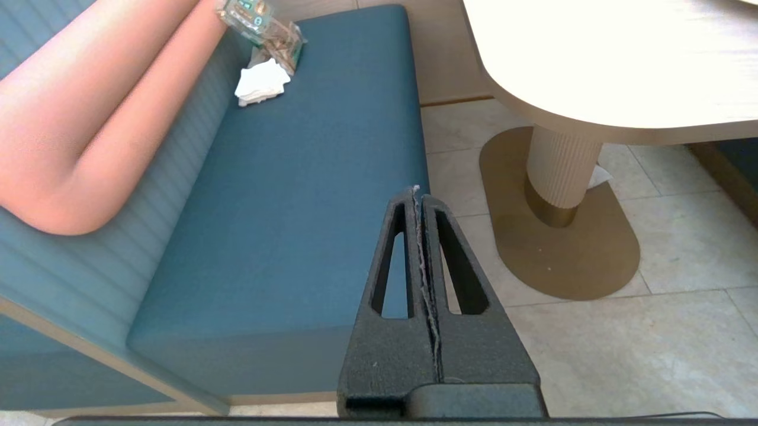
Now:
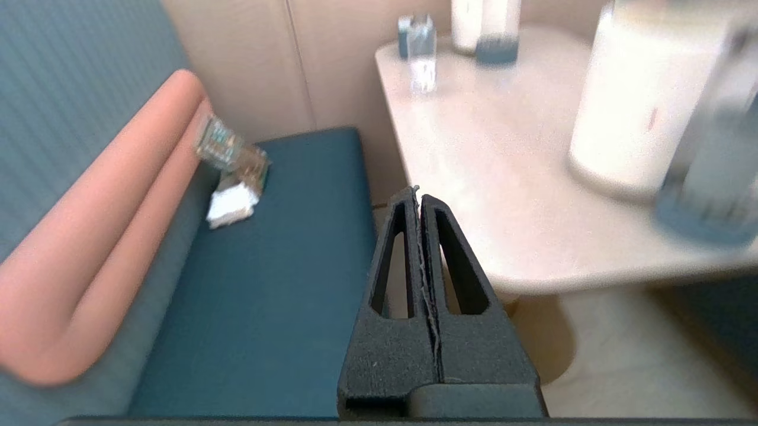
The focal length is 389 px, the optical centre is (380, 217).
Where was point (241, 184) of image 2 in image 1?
[272, 61]
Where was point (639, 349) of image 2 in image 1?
[717, 270]
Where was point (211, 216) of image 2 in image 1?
[239, 93]
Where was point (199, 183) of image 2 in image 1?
[227, 58]
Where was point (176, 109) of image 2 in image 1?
out of view
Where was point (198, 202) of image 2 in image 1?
[225, 76]
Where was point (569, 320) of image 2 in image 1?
[635, 234]
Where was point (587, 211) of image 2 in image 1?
[728, 45]
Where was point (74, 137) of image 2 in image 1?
out of view
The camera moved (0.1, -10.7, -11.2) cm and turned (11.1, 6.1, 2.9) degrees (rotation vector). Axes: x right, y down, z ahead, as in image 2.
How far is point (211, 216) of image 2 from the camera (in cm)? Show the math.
Same point in image 1: (239, 93)
Lens distortion: small
Corrected for the turn = (239, 93) rotated by (-11.1, -6.1, -2.9) degrees = (193, 177)
Disparity in y = 177 - 216 = -39 px
Pixels from centre = 177 - 217 = -40 px
Depth = (focal length * move down - pixels from centre * move ahead) / disparity = (389 * (-10.7) - (-40) * (-11.2)) / (-39) = (-4162.3 - 448) / (-39) = -4610.3 / (-39) = 118.2 cm
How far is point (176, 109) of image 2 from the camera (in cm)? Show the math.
Same point in image 1: out of view, so can't triangulate
Depth by eye: about 107.8 cm
